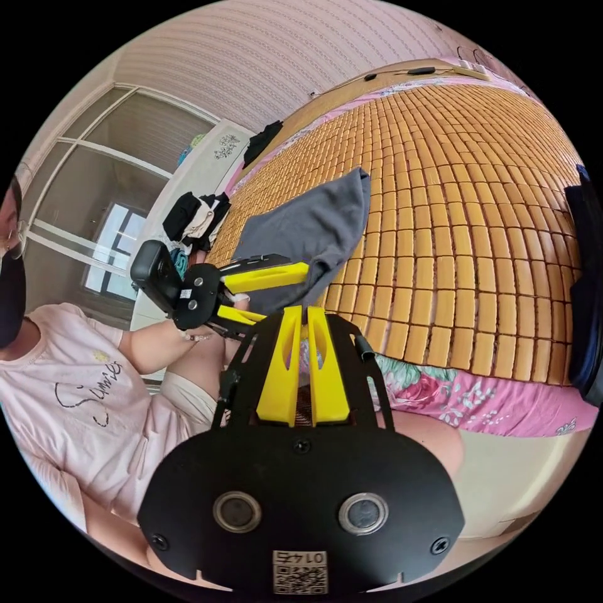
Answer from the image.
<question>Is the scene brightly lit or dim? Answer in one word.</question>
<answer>Bright</answer>
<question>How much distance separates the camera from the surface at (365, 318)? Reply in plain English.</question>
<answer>Its depth is about 8.1 in.</answer>
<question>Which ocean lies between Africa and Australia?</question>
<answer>The Indian Ocean</answer>
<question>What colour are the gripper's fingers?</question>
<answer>The gripper's fingers are bright yellow.</answer>
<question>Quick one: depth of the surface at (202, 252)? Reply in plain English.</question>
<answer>37.7 in.</answer>
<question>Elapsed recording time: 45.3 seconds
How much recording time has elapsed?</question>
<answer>The elapsed recording time is 45.3 seconds.</answer>
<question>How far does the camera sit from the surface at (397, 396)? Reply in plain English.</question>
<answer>Close to 6.6 in.</answer>
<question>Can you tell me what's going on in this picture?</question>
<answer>A fisheye view shows a person beside a bed using black grippers to handle a dark grey cloth on a tiled mat.</answer>
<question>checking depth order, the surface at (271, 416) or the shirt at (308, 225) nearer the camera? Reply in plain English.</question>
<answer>Looks like the surface at (271, 416).</answer>
